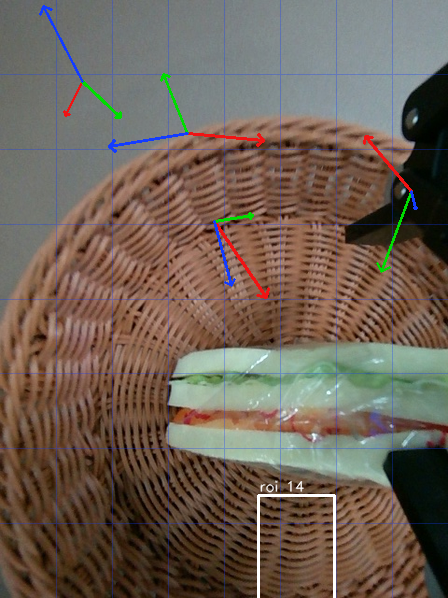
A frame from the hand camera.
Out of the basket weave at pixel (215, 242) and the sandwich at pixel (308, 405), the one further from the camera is the basket weave.
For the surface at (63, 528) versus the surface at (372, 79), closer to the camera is the surface at (63, 528).
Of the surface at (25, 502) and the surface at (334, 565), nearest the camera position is the surface at (25, 502).
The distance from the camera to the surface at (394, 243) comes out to 14 cm.
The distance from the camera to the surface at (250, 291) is 21 cm.
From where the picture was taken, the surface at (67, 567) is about 16 cm away.
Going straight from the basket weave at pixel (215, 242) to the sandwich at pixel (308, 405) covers 11 cm.
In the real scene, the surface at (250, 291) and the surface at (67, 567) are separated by 16 cm, point to point.
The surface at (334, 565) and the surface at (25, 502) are 17 cm apart.
